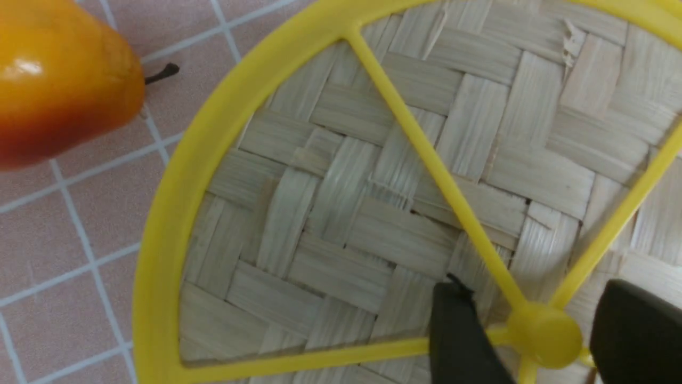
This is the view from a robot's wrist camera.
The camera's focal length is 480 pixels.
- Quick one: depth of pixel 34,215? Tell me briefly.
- 8.9 inches from the camera.
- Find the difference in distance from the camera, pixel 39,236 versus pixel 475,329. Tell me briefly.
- Close to 5.1 inches.
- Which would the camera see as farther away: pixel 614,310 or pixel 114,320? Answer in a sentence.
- Pixel 114,320 is deeper.
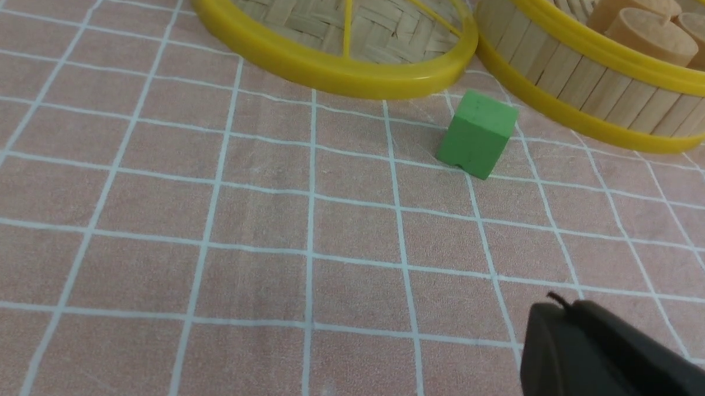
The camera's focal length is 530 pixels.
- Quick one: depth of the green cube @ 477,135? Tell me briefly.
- 12.1 inches from the camera.
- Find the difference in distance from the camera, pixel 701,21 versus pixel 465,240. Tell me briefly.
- Close to 5.7 inches.
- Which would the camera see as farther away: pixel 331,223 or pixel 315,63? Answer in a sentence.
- Pixel 315,63 is deeper.
